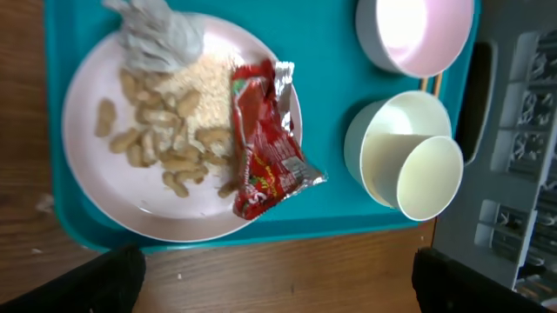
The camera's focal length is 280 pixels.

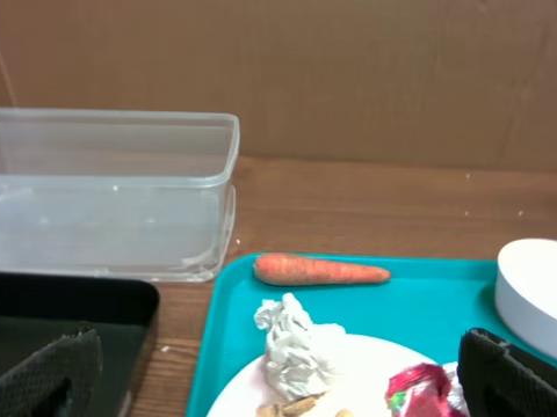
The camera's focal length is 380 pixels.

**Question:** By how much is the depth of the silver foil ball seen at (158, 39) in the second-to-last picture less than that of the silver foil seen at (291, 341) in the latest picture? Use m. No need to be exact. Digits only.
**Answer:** 0.05

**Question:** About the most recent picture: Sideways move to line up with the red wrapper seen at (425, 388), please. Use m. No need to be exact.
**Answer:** right 0.09

